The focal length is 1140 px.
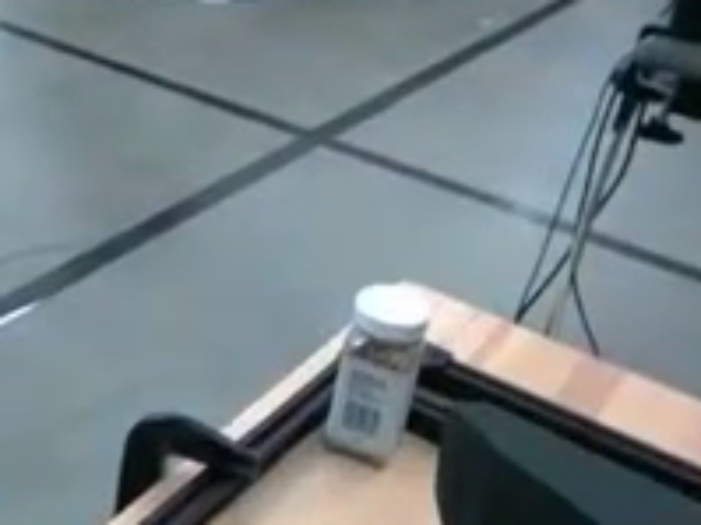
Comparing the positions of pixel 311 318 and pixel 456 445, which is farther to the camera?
pixel 311 318

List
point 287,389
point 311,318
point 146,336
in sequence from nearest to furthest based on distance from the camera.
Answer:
point 287,389, point 146,336, point 311,318

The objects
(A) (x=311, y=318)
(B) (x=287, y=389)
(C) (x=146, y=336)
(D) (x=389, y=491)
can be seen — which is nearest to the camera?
(D) (x=389, y=491)

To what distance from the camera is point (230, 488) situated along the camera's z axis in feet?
2.24

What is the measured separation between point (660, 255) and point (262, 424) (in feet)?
7.99

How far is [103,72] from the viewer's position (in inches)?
142.27

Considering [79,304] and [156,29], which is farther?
[156,29]

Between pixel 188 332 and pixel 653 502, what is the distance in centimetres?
233.1

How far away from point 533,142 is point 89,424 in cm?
196.1

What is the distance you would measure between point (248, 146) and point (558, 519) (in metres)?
3.22

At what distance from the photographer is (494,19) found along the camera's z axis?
15.350 ft

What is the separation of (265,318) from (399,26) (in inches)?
87.05

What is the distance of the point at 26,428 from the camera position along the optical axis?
2.02 meters

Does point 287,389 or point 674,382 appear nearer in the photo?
point 287,389

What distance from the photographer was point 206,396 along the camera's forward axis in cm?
221.2

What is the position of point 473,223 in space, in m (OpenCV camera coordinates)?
(0.295, -0.101, 3.067)

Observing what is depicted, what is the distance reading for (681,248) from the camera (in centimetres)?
309.2

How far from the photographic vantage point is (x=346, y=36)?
13.988 feet

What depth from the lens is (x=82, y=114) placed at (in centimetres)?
330.5

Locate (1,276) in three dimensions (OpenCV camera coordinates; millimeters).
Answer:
(-778, 31, 2459)

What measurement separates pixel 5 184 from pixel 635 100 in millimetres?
1990

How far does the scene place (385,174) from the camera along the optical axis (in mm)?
3245

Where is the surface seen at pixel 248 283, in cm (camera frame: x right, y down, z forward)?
(-24.0, 4.7, 260.4)
